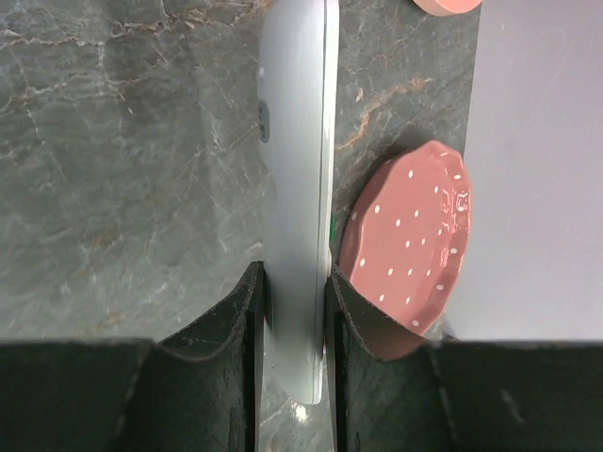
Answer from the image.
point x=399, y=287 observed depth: 34.8 cm
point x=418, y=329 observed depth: 37.1 cm
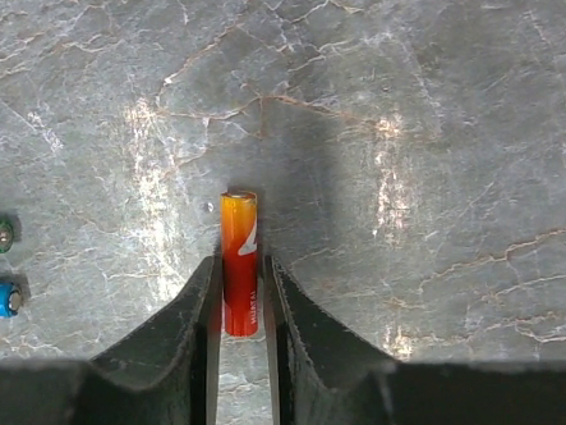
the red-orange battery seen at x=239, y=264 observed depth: 14.4 cm
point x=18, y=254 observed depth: 15.4 cm
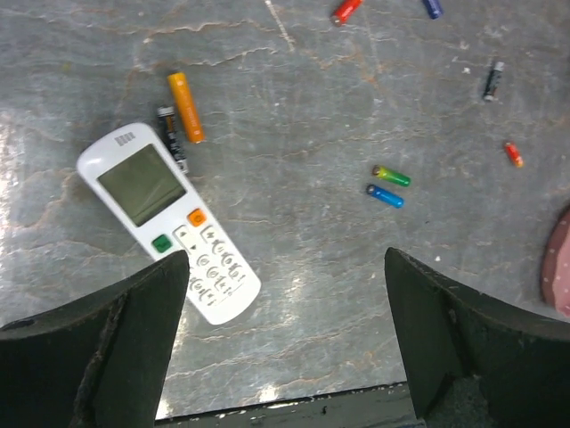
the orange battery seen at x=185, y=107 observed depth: 21.8 cm
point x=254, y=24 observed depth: 23.9 cm
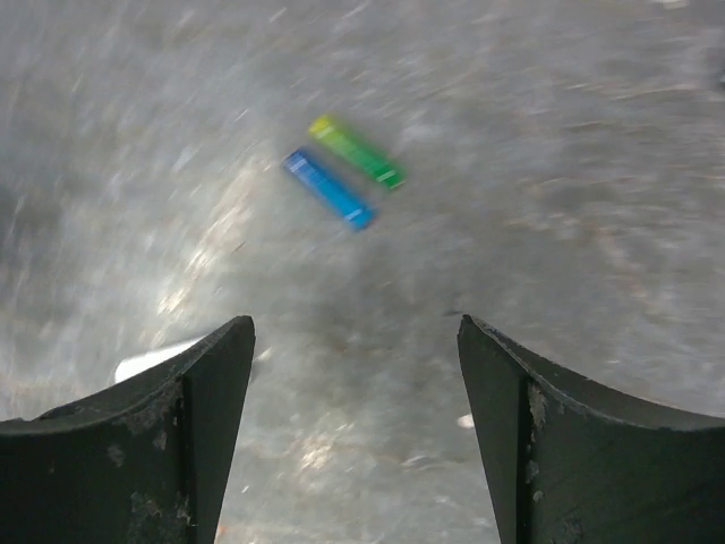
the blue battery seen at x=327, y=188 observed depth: 18.6 cm
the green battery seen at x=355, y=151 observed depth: 18.4 cm
